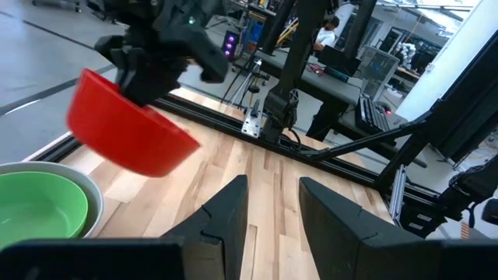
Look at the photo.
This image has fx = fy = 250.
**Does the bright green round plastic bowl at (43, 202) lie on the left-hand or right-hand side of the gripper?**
left

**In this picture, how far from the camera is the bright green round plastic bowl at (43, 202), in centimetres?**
32.4

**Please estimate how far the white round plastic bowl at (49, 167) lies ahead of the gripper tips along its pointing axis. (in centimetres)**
19.3

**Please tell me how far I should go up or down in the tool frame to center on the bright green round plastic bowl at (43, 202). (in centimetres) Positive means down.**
12.9

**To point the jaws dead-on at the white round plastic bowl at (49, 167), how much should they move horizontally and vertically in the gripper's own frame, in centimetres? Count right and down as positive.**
(-27.1, 8.5)

